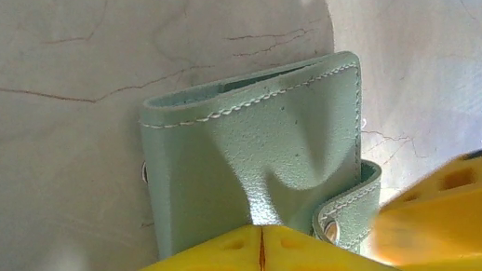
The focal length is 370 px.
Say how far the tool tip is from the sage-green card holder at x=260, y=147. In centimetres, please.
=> 2.7 centimetres from the fingertips.
